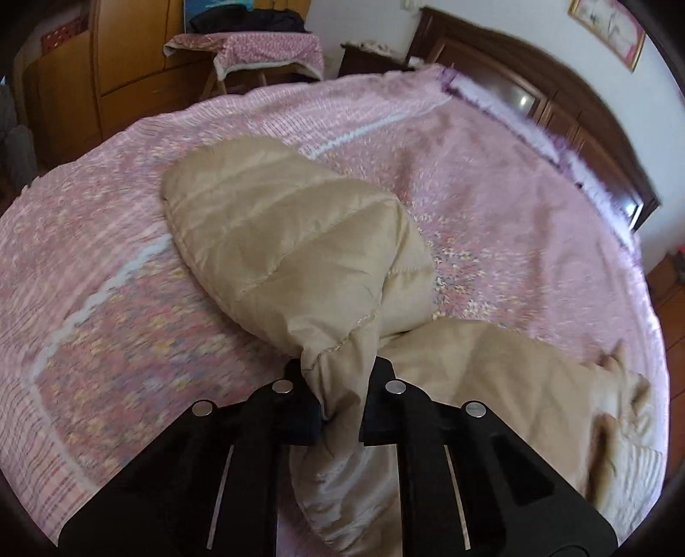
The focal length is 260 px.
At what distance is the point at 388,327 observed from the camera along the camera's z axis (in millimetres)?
126

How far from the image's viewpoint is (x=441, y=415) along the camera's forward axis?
0.231 ft

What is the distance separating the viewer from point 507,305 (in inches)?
7.32

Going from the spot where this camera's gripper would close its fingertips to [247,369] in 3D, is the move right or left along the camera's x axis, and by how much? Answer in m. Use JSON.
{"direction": "left", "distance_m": 0.042}

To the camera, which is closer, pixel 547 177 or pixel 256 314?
pixel 256 314

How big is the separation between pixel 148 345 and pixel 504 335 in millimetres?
211

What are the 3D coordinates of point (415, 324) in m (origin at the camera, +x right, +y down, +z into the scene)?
(0.043, 0.027, 0.140)

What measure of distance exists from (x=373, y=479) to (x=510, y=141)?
94.5 cm

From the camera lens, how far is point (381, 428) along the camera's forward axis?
0.07 meters

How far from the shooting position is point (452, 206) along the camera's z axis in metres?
0.25

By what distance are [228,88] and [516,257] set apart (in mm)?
1401

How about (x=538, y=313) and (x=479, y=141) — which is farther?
(x=479, y=141)

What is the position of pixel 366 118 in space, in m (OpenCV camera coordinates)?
(0.040, -0.233, 0.336)

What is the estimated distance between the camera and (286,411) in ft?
0.23

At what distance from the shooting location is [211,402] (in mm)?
67

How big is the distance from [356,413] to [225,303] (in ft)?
0.24

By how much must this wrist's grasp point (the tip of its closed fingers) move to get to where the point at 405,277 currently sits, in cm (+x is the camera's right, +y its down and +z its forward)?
(3.4, -3.4, 0.0)

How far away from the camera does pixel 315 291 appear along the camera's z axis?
0.10 m

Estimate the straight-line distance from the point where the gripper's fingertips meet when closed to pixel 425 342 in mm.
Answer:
49

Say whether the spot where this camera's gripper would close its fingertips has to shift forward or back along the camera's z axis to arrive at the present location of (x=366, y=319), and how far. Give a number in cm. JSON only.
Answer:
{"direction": "back", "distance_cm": 3.1}

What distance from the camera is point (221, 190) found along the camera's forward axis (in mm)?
144

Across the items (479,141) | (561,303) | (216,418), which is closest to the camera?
(216,418)

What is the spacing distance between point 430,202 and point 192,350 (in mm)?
233

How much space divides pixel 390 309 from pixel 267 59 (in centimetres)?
122.7

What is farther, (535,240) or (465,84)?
(465,84)

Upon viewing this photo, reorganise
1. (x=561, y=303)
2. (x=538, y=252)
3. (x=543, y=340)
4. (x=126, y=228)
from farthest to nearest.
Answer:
(x=538, y=252) > (x=561, y=303) > (x=543, y=340) > (x=126, y=228)

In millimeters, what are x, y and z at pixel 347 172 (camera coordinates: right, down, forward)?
(8, -94, 227)
